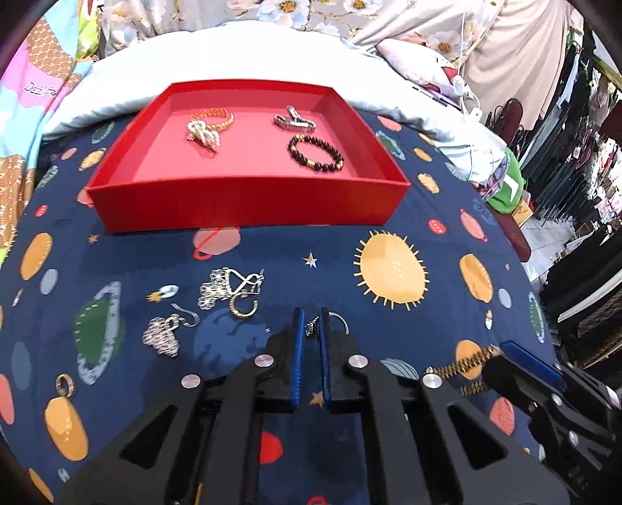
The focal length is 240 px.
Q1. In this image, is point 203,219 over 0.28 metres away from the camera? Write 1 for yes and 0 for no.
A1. 0

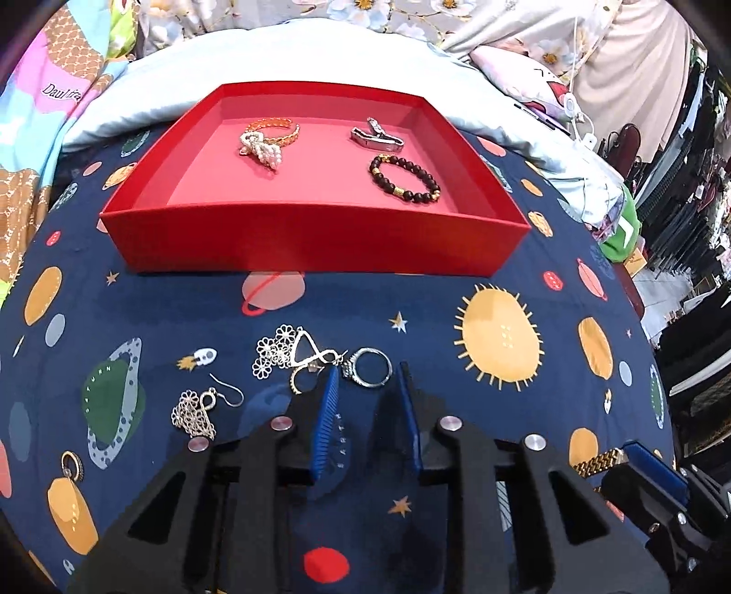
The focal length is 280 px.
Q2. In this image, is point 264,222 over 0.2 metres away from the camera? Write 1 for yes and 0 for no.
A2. 0

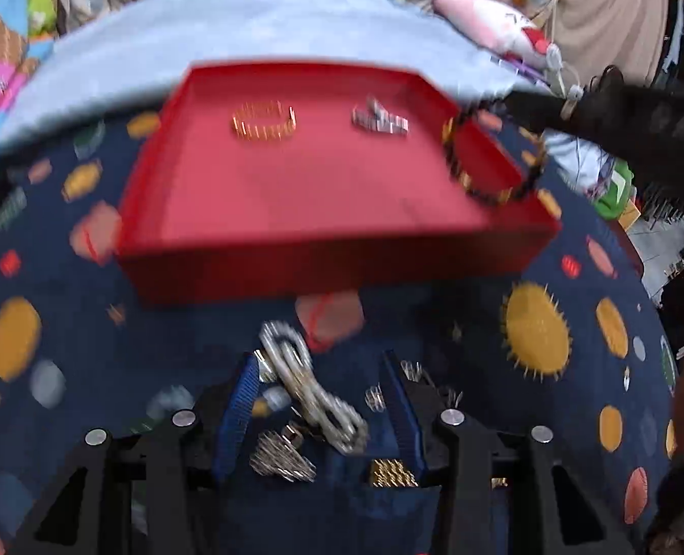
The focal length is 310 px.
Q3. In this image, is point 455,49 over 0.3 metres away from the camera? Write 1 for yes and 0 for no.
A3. 1

